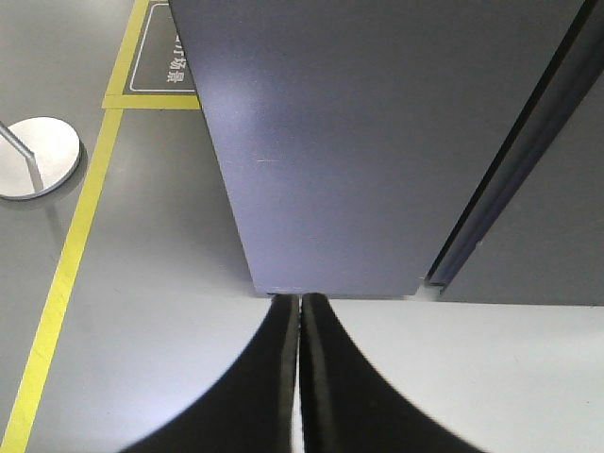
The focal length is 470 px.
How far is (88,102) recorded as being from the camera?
4.804ft

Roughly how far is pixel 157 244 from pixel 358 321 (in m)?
0.542

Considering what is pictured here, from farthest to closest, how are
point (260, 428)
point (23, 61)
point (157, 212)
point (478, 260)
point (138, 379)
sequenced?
point (23, 61) > point (157, 212) > point (138, 379) > point (478, 260) > point (260, 428)

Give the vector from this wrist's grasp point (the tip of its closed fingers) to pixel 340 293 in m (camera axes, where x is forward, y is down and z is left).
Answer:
(0.941, 0.157, -0.091)

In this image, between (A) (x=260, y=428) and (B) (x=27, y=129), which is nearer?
(A) (x=260, y=428)

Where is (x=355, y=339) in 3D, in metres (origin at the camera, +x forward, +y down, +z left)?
(1.052, 0.289, -0.125)

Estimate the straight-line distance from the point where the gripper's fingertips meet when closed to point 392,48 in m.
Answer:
0.406

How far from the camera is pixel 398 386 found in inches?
39.39

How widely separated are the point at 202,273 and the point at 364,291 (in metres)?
0.401

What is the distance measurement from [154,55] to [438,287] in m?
1.161

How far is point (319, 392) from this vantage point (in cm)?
7.6

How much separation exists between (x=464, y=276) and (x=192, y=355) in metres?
0.614

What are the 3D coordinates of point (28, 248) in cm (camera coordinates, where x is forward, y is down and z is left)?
(120.8, 9.7, 69.4)

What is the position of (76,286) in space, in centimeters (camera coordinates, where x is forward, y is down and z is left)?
(115.0, 18.5, 54.4)

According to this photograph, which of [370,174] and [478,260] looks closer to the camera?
[370,174]

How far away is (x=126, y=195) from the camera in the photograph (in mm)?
1282

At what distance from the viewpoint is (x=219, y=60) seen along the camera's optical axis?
18.92 inches

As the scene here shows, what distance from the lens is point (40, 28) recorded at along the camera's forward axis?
65.42 inches

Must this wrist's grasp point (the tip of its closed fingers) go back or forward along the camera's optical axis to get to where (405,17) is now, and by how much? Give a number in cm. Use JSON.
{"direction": "forward", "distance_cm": 31.7}

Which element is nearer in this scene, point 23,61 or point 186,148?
point 186,148

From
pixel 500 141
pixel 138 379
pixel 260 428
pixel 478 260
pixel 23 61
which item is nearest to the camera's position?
pixel 260 428

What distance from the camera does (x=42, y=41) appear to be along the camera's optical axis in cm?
162.5

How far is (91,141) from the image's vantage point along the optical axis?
54.46 inches

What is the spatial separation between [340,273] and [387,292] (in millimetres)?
151

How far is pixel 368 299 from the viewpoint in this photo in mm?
1103

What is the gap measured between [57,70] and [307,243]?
1.191 metres

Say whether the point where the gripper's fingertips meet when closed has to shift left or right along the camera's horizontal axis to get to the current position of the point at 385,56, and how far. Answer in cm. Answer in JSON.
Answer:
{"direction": "right", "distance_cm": 8.6}
